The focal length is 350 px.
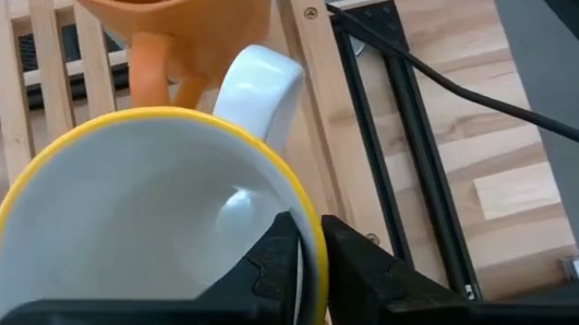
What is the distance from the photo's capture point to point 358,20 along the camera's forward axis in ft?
1.247

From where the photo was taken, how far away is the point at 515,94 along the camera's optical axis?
0.390 metres

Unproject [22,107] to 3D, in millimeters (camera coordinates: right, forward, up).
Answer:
(-155, 198, 32)

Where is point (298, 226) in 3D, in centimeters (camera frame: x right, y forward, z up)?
(0.2, 8.8, -1.6)

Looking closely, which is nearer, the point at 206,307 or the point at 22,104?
the point at 206,307

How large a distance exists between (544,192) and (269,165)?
0.393m

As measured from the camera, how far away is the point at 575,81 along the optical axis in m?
1.216

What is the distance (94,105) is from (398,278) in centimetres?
19.4

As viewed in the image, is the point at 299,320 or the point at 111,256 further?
the point at 111,256

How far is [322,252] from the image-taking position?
0.285 feet

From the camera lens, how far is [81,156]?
0.099 meters

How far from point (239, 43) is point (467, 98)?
30.5 cm

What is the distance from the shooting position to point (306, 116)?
204 mm

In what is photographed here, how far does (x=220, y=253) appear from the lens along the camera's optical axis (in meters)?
0.136

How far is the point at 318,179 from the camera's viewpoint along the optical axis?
198mm

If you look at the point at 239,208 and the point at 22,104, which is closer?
the point at 239,208

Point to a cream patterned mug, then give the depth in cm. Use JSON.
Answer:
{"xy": [141, 221], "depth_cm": 12.5}

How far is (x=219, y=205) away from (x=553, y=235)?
0.377 metres
